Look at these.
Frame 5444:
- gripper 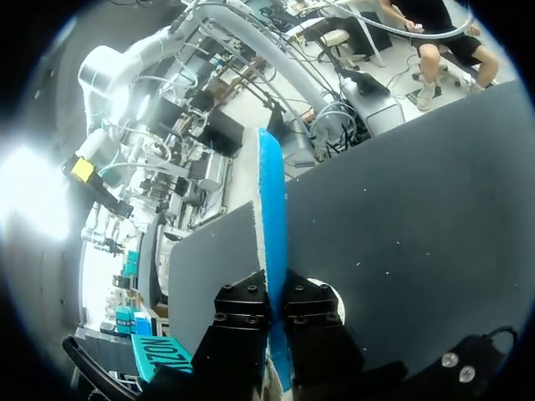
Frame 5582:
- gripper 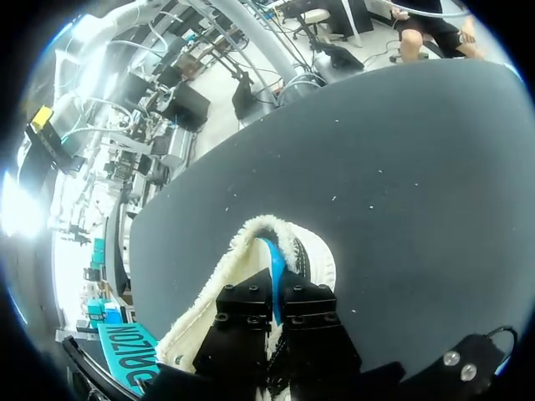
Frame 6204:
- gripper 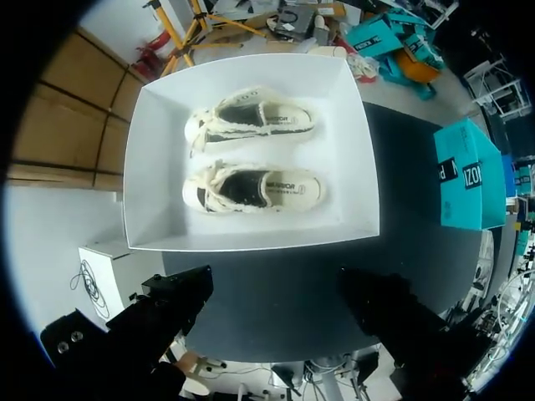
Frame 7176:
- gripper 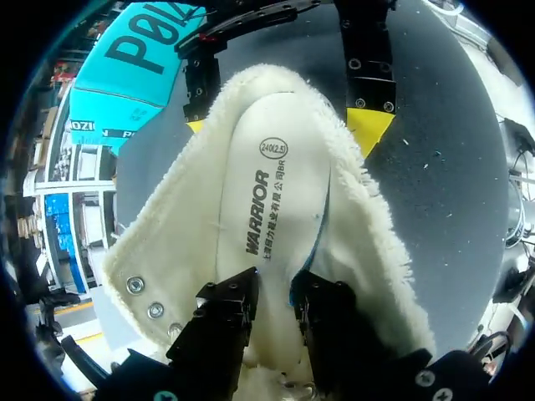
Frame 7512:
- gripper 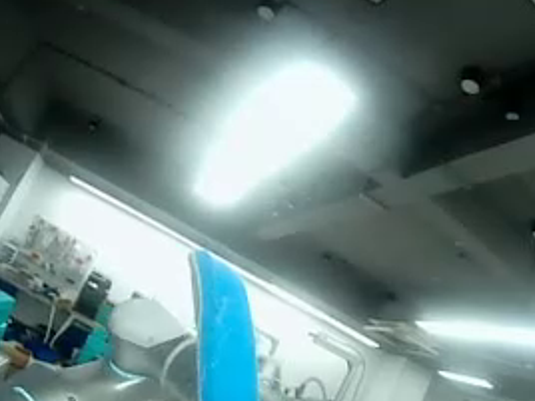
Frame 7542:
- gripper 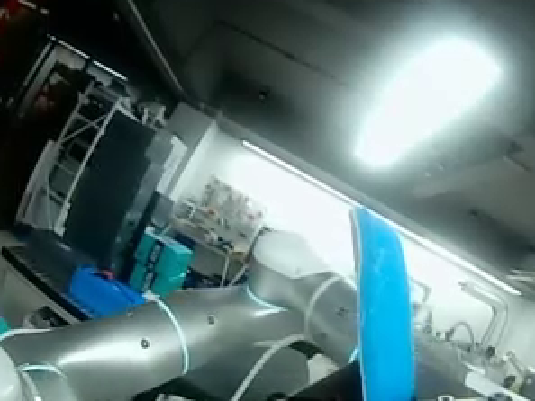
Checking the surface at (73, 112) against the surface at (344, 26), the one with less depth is the surface at (344, 26).
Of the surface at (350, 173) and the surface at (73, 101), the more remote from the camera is the surface at (350, 173).
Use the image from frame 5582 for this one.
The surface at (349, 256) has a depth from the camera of 0.122 meters.
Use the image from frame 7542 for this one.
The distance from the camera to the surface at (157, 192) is 2.005 meters.
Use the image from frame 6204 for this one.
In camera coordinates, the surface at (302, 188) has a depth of 0.317 meters.
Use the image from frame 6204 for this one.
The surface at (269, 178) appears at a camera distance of 0.318 meters.
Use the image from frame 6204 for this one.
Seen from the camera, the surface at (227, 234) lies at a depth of 0.346 meters.
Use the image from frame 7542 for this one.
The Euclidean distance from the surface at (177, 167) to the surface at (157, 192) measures 3.052 meters.
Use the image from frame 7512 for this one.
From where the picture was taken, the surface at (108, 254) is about 4.573 meters away.
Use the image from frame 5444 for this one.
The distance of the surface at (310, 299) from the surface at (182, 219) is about 2.950 meters.
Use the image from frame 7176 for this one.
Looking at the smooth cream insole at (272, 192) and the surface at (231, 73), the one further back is the surface at (231, 73).
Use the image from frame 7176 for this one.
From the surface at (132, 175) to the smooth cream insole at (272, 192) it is 0.313 meters.
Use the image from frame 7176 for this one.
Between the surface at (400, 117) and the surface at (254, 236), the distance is 0.118 meters.
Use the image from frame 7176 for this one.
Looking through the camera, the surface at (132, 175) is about 0.249 meters away.
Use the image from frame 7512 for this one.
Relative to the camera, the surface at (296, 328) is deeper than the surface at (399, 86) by 2.997 meters.
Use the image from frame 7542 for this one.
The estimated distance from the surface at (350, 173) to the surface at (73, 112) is 3.358 meters.
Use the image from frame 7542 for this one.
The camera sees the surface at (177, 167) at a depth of 4.970 meters.
